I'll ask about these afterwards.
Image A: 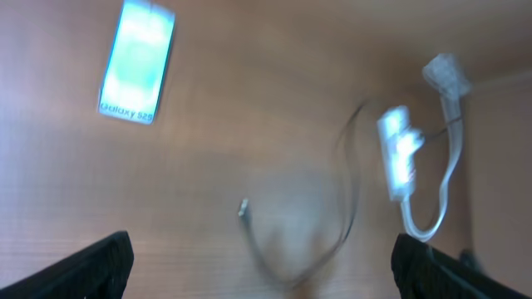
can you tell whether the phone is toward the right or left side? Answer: Left.
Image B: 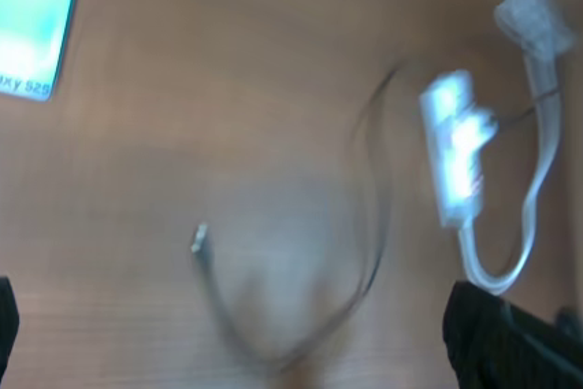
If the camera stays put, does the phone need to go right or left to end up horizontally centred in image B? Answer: Right.
